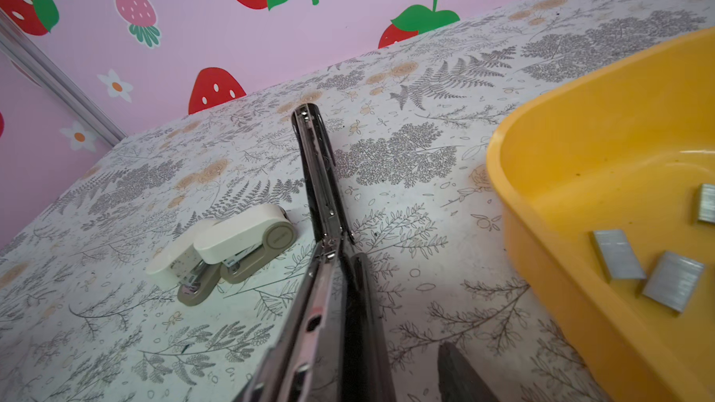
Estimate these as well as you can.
**Question:** need the TCP aimed at the yellow tray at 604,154, camera frame up or down?
**Answer:** Up

**Question:** how far forward must the claw go to be level with the stapler at 245,241
**Answer:** 4.1 inches

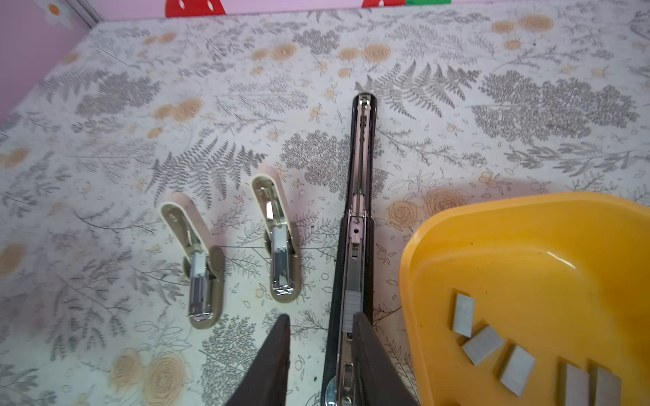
**Question:** how far forward must the claw go to be level with the yellow tray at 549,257
**Answer:** 3.2 inches

